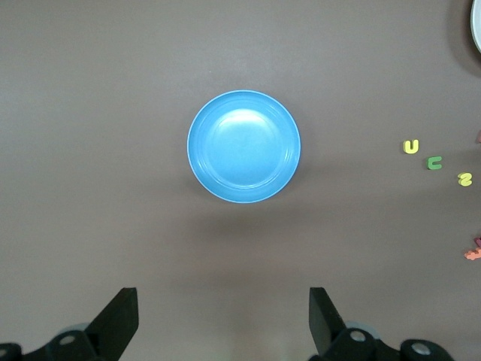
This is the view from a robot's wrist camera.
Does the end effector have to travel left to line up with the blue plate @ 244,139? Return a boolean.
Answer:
false
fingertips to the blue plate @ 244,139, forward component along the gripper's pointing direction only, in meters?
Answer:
0.368m
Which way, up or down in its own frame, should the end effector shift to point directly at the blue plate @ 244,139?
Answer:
up
